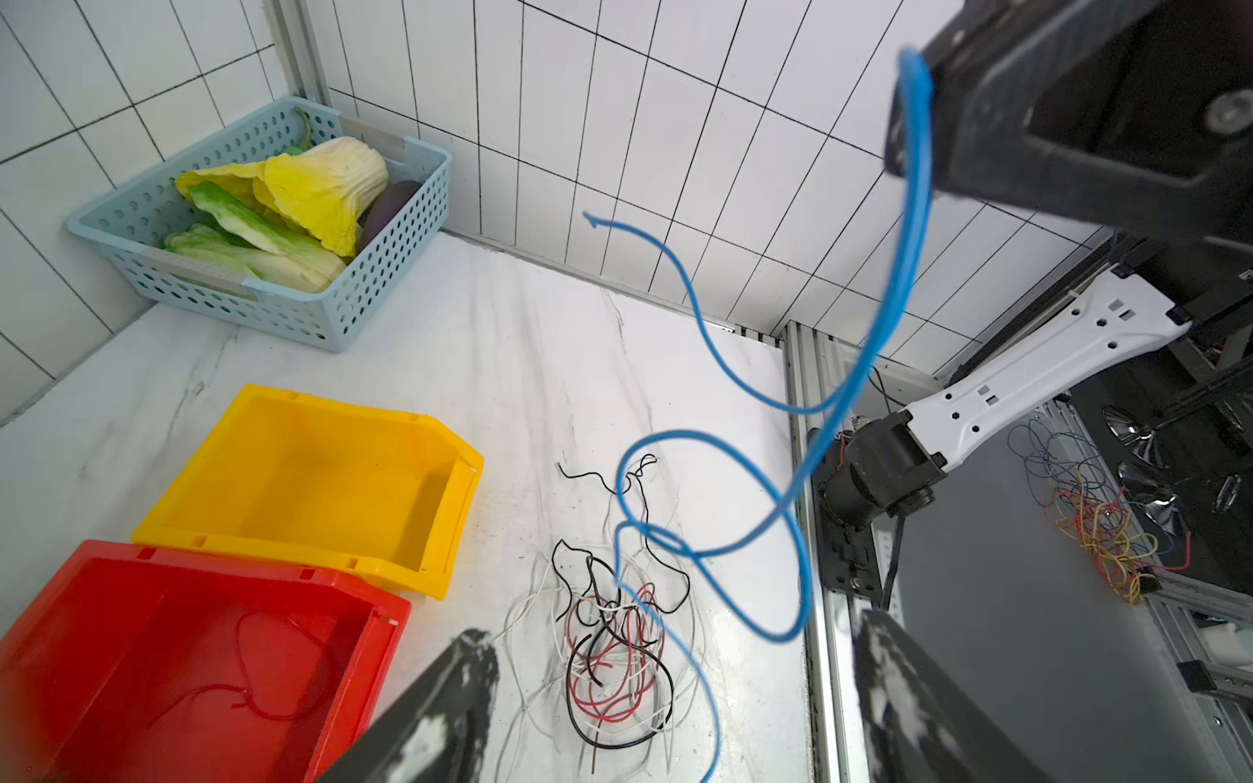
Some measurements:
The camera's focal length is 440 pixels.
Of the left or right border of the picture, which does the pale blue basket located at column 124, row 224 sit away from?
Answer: right
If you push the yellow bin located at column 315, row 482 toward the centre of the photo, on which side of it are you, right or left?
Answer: left
